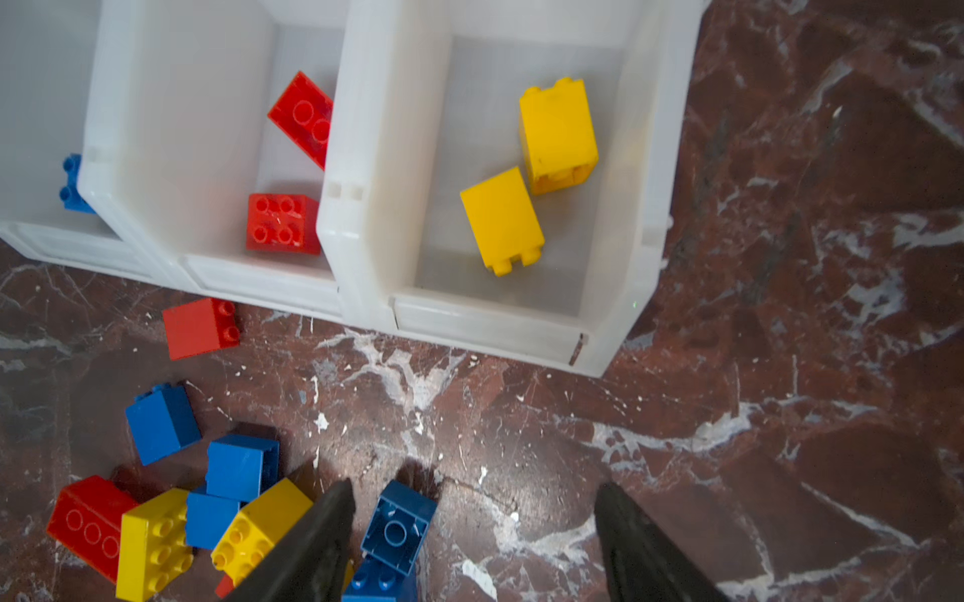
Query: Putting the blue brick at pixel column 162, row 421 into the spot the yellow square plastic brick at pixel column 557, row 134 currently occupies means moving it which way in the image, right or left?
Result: right
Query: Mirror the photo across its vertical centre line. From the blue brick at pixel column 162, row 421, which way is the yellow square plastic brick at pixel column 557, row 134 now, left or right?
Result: left
